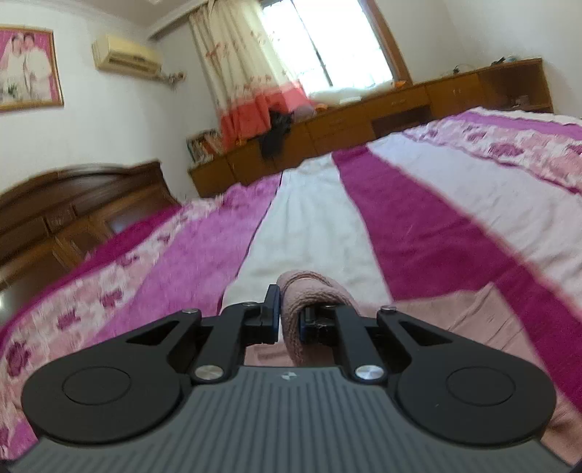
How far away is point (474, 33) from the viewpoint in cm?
163.4

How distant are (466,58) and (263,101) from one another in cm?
220.7

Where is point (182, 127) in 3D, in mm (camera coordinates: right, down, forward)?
(-1145, -1054, 2577)

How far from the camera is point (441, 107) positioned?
1.99 metres

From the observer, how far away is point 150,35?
2.14 meters

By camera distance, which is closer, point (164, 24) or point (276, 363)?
point (276, 363)

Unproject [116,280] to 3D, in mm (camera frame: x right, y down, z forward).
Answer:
(-570, 176, 745)

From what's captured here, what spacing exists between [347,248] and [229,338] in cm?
44.1

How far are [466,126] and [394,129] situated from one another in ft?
4.30

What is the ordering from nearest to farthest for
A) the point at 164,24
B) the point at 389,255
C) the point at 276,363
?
the point at 276,363, the point at 389,255, the point at 164,24

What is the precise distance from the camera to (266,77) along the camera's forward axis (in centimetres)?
228.0

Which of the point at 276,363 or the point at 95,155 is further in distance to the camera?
the point at 95,155

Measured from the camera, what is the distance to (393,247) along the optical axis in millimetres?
433

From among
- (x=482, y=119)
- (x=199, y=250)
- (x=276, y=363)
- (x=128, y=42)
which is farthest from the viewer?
(x=128, y=42)

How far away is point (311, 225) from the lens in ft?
2.18

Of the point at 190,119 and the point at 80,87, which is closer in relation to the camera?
the point at 80,87

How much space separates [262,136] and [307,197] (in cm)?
156.9

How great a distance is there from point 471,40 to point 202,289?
3.04 meters

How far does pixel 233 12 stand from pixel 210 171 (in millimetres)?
1701

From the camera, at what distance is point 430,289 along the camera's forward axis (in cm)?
31.5

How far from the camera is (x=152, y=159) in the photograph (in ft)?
6.43

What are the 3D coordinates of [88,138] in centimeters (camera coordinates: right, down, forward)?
(-127.4, -55.9, 129.3)

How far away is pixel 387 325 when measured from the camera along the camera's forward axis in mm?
77
